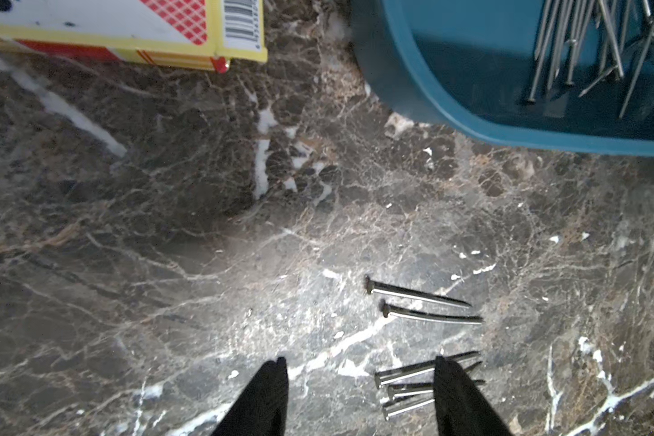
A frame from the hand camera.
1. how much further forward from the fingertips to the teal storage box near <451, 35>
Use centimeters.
11.5 centimeters ahead.
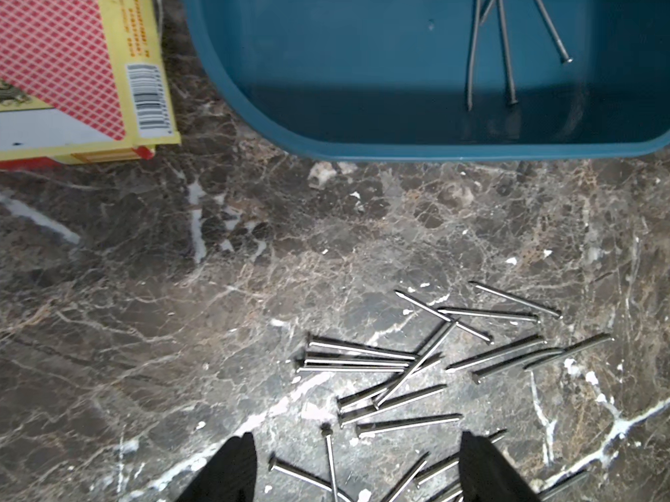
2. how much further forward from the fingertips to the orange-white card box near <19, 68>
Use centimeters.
9.2 centimeters ahead.
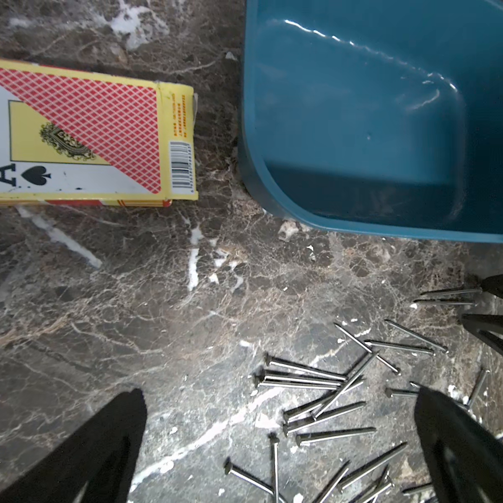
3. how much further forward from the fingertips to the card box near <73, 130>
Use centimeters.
9.6 centimeters ahead.
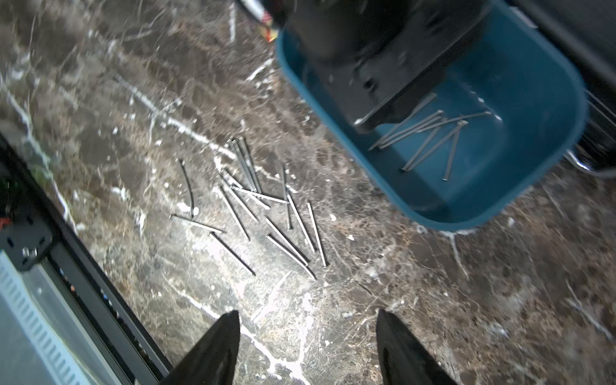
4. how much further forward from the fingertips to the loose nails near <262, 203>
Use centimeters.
16.3 centimeters ahead.
